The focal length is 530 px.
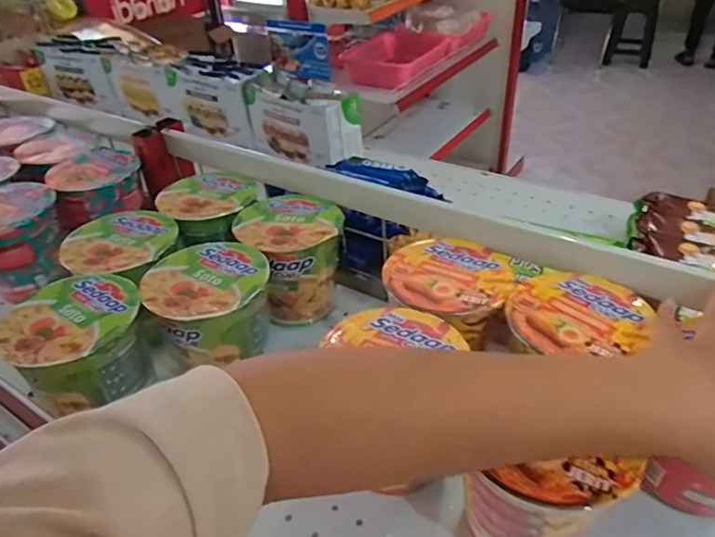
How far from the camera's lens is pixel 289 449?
25.4cm

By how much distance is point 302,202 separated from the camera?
0.57 m

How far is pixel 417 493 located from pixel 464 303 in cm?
15.1

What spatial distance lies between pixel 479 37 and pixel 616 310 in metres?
2.08

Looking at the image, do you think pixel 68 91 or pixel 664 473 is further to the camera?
pixel 68 91

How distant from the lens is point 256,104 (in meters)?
0.81

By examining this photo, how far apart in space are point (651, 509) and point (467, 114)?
2.22 meters

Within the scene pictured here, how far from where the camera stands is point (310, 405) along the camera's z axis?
0.25m

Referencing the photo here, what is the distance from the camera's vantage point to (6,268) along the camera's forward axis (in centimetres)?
56.9

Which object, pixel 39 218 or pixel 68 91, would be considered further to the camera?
pixel 68 91

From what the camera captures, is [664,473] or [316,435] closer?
[316,435]

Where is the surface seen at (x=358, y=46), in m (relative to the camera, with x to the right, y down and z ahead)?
(0.004, -0.892, 2.137)

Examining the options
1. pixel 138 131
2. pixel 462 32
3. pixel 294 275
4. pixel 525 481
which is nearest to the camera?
pixel 525 481

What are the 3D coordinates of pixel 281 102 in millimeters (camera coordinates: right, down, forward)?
(-108, -236, 756)

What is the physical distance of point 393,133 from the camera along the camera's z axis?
242.3cm

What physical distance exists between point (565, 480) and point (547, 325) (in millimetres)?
130

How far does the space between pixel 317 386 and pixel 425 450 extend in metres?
0.06

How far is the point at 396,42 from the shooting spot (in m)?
2.13

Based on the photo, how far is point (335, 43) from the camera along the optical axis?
6.856ft

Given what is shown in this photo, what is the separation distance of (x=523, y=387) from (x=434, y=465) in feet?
0.20

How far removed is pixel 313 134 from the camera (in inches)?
30.34

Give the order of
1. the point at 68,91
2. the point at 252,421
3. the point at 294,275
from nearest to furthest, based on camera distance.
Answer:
the point at 252,421 → the point at 294,275 → the point at 68,91

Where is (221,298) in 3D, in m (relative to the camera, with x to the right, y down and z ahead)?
(-0.112, 0.025, 0.440)
